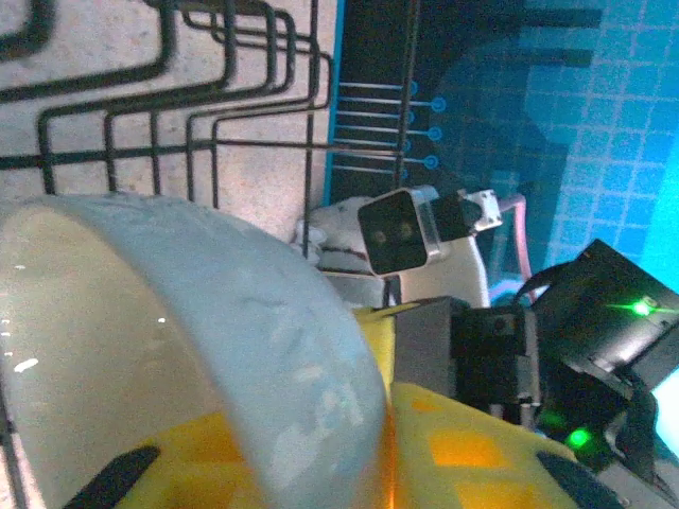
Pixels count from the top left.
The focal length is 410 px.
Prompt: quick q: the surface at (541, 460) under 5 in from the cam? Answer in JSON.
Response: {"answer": true}

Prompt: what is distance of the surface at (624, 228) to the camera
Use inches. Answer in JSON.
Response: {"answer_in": 20.3}

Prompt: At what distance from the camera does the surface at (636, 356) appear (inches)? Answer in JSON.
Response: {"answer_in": 8.4}

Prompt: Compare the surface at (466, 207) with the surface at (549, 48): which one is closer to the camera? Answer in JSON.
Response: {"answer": "surface at (466, 207)"}

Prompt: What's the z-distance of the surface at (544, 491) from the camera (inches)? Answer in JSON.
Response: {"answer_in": 2.1}

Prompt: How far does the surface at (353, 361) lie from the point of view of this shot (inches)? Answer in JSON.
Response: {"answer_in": 2.9}

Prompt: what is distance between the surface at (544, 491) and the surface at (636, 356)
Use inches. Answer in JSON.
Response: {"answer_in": 8.2}

